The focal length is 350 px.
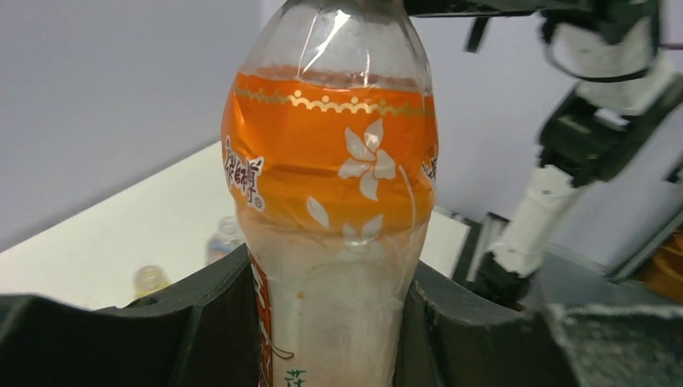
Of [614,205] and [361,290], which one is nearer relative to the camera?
[361,290]

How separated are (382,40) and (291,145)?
27 millimetres

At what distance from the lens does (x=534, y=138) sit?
0.754 m

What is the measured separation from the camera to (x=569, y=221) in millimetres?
814

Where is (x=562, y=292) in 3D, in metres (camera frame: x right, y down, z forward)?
(0.475, 0.201, 0.735)

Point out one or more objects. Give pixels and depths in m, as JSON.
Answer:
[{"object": "orange bottle", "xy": [331, 185], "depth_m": 0.065}]

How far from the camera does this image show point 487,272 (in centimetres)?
58.9

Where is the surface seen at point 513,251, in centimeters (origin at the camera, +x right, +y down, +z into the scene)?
(26.8, 8.2, 53.5)

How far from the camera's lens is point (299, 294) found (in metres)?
0.077

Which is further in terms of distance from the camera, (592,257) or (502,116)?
(592,257)

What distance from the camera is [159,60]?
71.5cm

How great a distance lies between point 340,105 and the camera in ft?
0.210

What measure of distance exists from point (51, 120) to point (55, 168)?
92 mm

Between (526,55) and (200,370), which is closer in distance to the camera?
(200,370)

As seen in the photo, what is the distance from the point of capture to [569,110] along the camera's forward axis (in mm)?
413

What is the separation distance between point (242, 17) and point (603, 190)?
36.77 inches

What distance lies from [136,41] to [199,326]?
0.757 meters

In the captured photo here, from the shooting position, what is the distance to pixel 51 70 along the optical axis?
0.552 metres
